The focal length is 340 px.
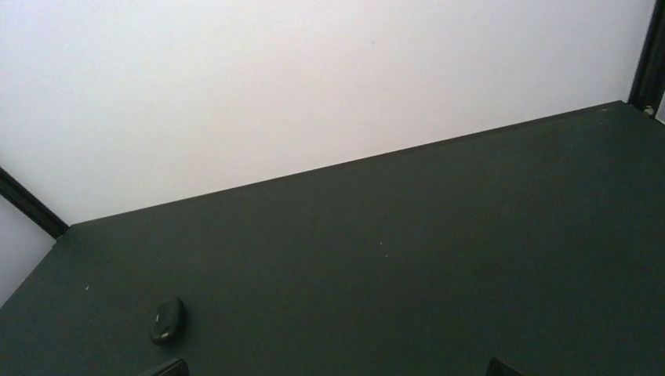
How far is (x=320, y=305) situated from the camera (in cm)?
41.4

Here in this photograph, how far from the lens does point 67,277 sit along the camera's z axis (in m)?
0.62

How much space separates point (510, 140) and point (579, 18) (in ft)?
0.60

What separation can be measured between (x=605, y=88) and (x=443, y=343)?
18.88 inches

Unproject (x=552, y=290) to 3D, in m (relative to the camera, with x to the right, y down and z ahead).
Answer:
(0.230, 0.104, 0.345)

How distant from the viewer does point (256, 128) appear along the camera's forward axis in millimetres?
597

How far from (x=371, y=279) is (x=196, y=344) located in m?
0.23

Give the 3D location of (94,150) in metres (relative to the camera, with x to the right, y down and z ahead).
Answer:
(-0.448, -0.075, 0.643)

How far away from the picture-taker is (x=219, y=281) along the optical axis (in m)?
0.49

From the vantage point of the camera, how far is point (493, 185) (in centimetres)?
47.9

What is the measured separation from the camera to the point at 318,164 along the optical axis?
0.64m

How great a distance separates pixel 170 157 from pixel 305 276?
0.37 m

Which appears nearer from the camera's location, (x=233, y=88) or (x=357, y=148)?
(x=233, y=88)

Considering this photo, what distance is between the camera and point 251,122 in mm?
588

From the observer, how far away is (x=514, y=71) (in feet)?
1.68

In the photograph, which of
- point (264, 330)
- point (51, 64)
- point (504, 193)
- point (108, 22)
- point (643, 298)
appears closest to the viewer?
point (643, 298)

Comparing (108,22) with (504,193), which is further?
(108,22)

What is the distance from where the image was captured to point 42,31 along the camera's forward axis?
1.663ft

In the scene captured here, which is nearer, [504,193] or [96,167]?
[504,193]

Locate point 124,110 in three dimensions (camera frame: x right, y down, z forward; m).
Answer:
(-0.355, -0.136, 0.585)

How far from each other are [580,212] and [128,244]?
725 mm

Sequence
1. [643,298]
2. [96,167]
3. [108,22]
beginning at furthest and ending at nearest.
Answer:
[96,167], [108,22], [643,298]

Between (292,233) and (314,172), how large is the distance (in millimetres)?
148
